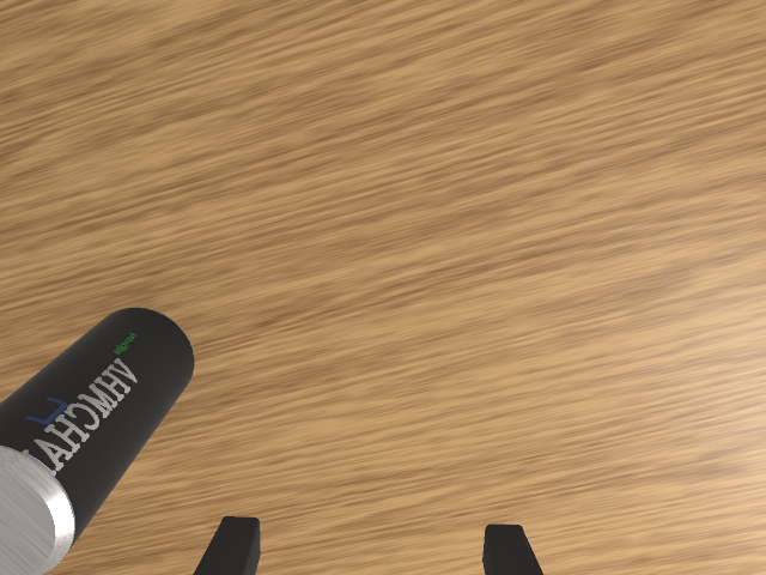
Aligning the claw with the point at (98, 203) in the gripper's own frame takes 0.134 m left and 0.030 m up.
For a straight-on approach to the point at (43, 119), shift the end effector 0.154 m left and 0.068 m up.
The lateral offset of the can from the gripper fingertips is 0.104 m left.
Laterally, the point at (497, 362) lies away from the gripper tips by 0.058 m right.
